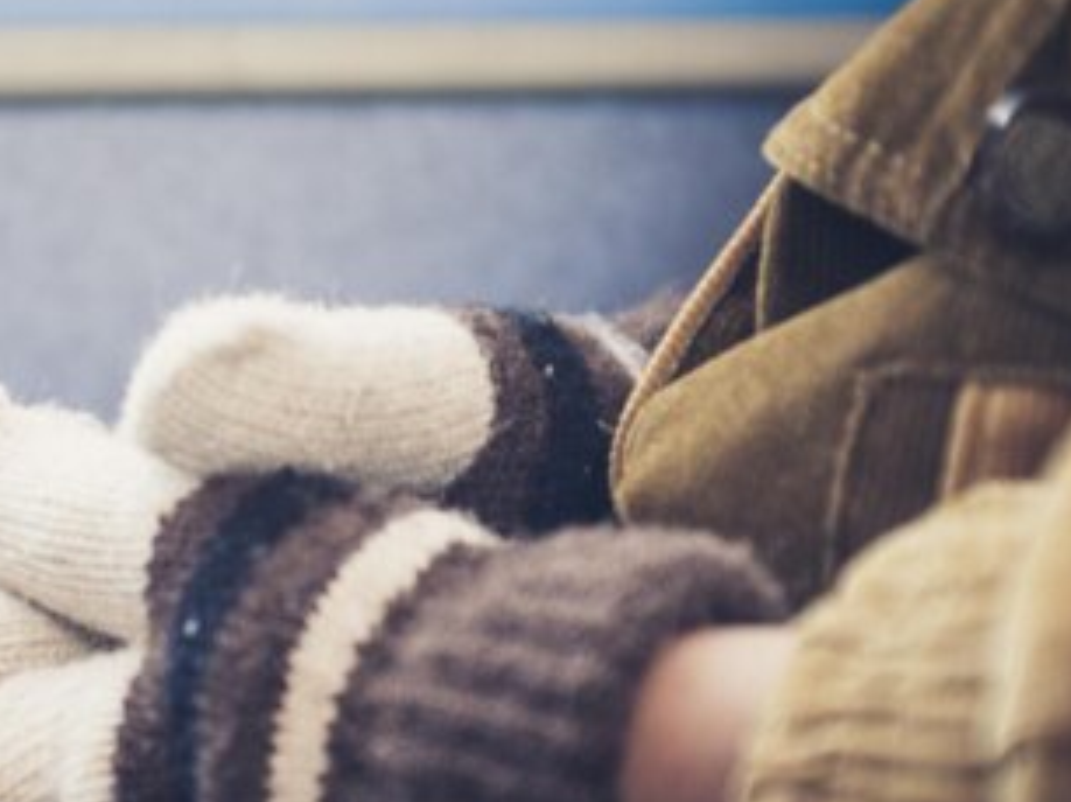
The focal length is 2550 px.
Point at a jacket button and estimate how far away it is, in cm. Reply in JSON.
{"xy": [1048, 166], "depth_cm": 44.2}
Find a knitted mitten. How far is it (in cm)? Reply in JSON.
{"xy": [285, 663], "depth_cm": 44.9}
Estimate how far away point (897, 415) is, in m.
0.458
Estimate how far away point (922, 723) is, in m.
0.382
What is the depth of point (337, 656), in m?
0.445
